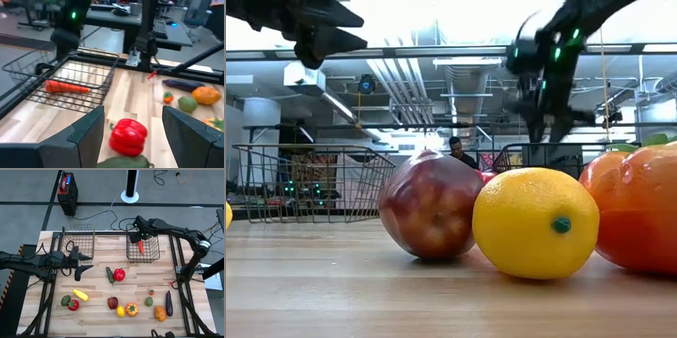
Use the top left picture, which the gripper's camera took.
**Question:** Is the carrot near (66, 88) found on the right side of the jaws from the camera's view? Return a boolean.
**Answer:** False

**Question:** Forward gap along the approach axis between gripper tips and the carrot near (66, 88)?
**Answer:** Around 38.4 cm forward.

